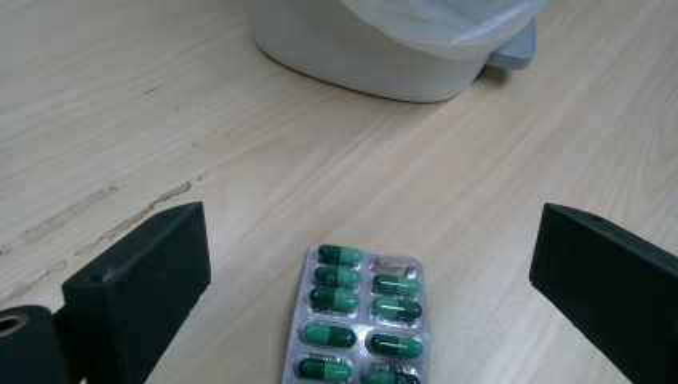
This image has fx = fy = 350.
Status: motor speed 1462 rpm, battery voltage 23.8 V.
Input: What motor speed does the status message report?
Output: The reported motor speed is 1462 rpm.
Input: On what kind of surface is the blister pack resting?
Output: The blister pack is resting on a light surface with a wood-grain pattern.
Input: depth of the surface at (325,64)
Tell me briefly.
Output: Estimated at 231 mm.
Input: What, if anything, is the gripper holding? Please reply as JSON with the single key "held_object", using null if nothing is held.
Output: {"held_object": null}
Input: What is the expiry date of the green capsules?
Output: Cannot be determined from the photo.
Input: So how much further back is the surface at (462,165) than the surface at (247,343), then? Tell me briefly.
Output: 70 mm.
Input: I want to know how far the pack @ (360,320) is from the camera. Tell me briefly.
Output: 149 mm or so.
